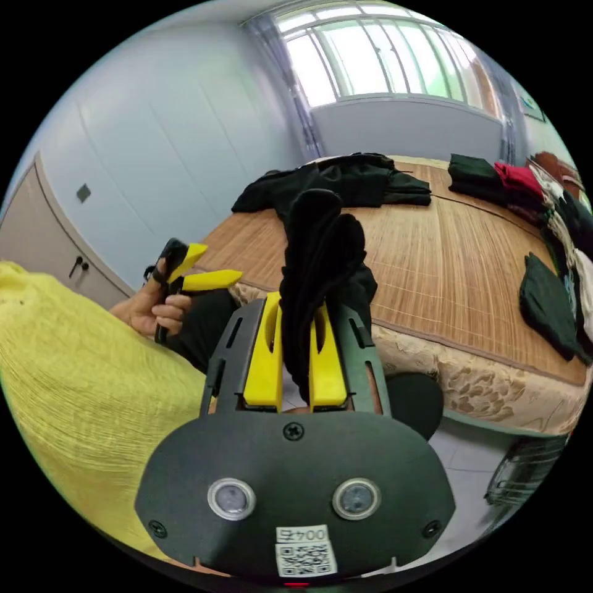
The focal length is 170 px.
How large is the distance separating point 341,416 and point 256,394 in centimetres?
3.3

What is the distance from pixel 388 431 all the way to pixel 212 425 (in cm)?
5.7

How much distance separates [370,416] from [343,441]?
12 millimetres

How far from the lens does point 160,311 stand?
20.0 cm

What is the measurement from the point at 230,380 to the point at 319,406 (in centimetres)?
3.8

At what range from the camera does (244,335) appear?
0.275 ft

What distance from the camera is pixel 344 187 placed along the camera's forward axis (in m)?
0.46

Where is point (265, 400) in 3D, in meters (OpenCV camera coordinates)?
(-0.012, 0.038, 0.058)

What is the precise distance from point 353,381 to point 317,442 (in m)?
0.03

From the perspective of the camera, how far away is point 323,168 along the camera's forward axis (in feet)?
1.60

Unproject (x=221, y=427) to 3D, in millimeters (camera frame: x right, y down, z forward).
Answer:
(-24, 40, 43)

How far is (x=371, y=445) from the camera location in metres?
0.04

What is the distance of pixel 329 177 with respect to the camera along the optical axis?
0.47 m

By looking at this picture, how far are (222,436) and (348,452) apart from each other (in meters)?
0.04

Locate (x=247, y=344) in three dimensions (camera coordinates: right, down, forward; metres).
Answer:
(-0.024, 0.021, 0.079)

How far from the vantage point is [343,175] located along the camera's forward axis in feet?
1.48

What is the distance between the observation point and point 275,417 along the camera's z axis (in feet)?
0.16

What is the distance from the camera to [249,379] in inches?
2.57
